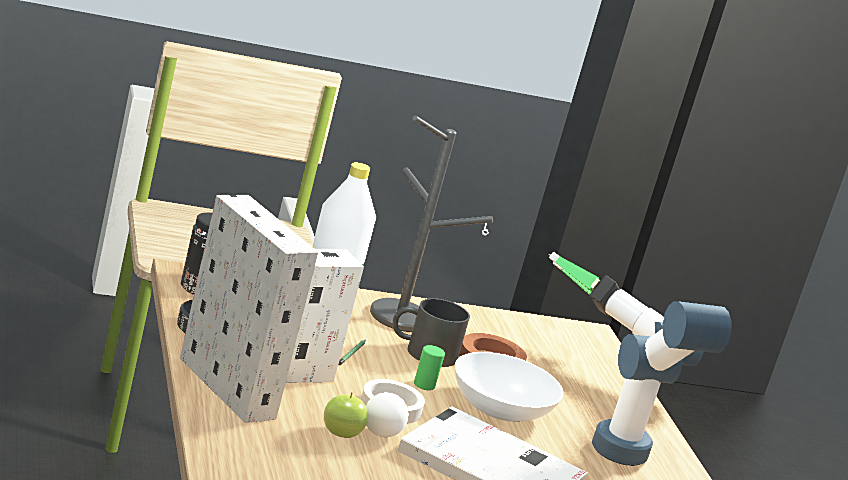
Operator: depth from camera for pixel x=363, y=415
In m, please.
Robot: 2.55 m.
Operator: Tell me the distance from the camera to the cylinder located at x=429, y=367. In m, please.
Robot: 2.77 m.
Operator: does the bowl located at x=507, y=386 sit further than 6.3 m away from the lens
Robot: No.
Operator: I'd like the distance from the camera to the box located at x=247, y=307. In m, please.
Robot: 2.52 m.
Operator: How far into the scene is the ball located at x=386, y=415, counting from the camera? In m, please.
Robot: 2.57 m.
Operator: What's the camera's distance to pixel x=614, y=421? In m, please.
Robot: 2.73 m.
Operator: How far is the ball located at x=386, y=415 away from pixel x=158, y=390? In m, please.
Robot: 1.77 m.
